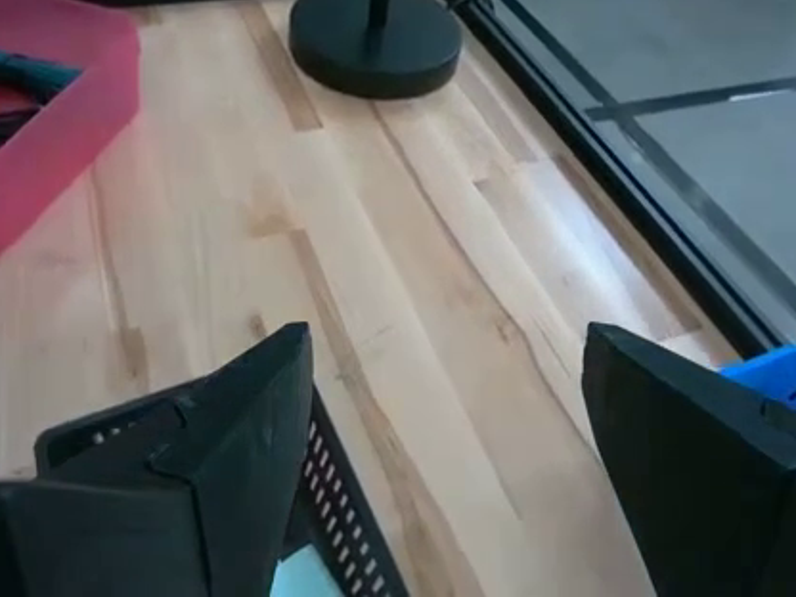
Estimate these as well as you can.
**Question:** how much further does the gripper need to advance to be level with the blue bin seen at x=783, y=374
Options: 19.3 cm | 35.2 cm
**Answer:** 19.3 cm

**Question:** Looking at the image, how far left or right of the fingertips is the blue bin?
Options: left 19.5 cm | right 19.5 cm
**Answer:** right 19.5 cm

